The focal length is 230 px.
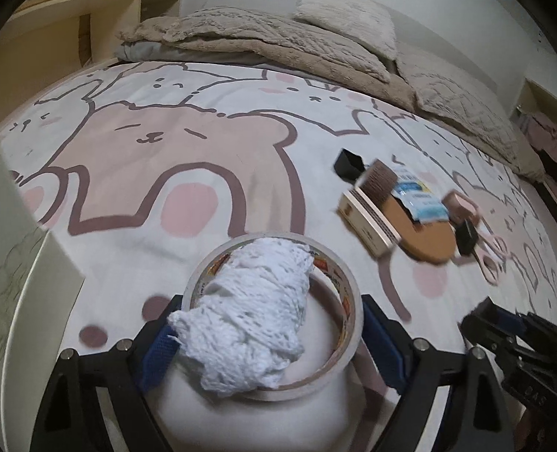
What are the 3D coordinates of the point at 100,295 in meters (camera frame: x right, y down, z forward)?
(-0.106, 0.040, 0.100)

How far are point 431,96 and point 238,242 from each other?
0.783 m

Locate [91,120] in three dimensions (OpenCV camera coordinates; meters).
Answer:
(-0.266, -0.158, 0.217)

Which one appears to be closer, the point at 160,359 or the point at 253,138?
the point at 160,359

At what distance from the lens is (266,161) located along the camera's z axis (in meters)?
0.219

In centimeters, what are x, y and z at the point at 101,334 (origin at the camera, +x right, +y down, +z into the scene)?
(-9.7, 5.9, 8.6)

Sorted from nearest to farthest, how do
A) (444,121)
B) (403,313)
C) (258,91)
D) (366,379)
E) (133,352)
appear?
(133,352)
(366,379)
(403,313)
(258,91)
(444,121)

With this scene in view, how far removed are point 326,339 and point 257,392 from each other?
0.053m

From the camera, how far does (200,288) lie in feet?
0.344

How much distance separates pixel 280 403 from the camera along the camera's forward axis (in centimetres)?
8.6

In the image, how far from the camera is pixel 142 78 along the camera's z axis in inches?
13.27

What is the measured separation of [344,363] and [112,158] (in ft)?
0.842

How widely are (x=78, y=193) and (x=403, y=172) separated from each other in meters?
0.344

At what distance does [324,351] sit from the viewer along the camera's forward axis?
10.8 cm

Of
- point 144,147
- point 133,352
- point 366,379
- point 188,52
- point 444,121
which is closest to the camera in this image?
point 133,352

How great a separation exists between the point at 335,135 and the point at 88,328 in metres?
0.325

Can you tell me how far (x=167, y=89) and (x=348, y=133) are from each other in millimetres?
310

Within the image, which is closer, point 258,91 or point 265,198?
point 265,198

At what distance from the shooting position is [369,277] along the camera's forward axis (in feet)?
0.481

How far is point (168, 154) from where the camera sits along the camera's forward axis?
200mm

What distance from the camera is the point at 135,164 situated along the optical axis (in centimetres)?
18.1

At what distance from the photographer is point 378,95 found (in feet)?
1.753

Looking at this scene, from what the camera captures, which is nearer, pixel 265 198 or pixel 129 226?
pixel 129 226
